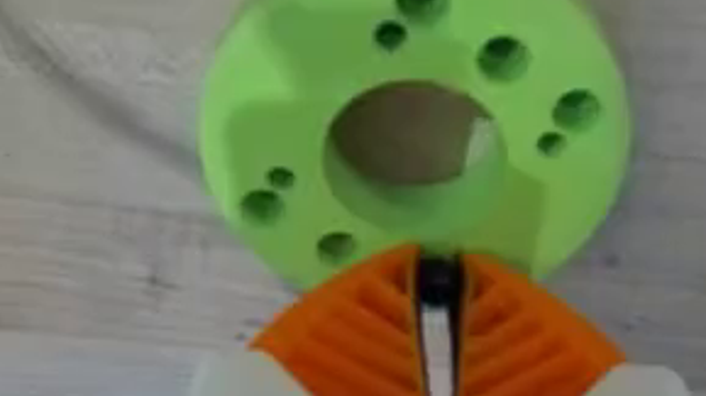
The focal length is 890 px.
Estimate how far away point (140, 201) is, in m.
0.215
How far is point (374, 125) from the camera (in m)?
0.200
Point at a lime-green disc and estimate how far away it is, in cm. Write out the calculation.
Position in the image: (414, 1)
Edges: (202, 109), (624, 91)
Size in pixels = √((624 − 202)² + (109 − 91)²) = 422 px
Real size ≈ 8.4 cm
Depth = focal length × real size ÷ size in pixels = 890 × 8.4 ÷ 422 = 17.7 cm
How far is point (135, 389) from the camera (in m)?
0.252
